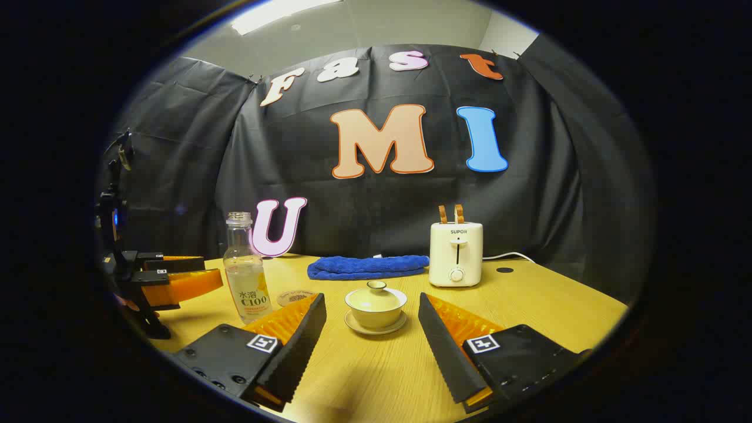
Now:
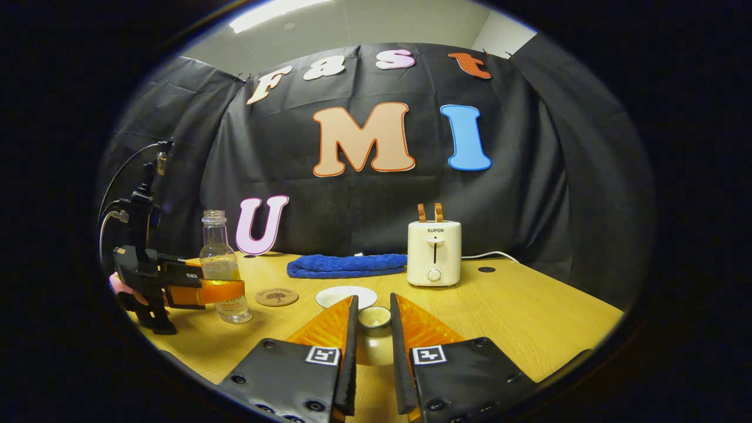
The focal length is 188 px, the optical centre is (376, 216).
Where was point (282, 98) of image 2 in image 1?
[296, 100]
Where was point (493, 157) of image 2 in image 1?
[509, 158]
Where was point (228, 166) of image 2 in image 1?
[243, 168]
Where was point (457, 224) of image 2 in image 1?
[478, 225]
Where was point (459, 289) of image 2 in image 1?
[480, 290]
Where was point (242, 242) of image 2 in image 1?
[259, 244]
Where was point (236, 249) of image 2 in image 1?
[255, 251]
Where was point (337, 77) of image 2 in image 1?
[352, 79]
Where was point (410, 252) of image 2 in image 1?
[432, 254]
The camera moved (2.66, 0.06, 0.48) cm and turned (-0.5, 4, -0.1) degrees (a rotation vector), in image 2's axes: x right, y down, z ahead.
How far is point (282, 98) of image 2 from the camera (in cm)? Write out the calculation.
In image 1: (296, 100)
Lens distortion: too large to triangulate
Depth by eye ~ 78.0 cm
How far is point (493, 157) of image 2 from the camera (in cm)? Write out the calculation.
In image 1: (509, 158)
Lens distortion: too large to triangulate
Depth by eye ~ 59.5 cm
